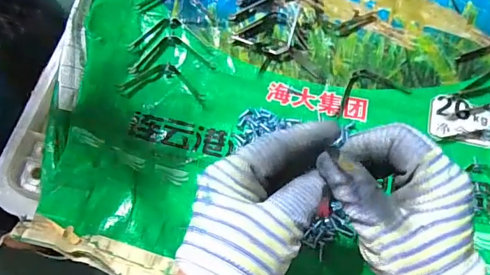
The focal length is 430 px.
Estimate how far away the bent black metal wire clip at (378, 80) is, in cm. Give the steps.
Endpoints: (334, 115), (409, 91)
True size ≈ 7.4 cm
Size in pixels = √((409 - 334)² + (115 - 91)²) = 79 px
Distance = focal length · true size / size in pixels = 430 · 7.4 / 79 = 40.3 cm
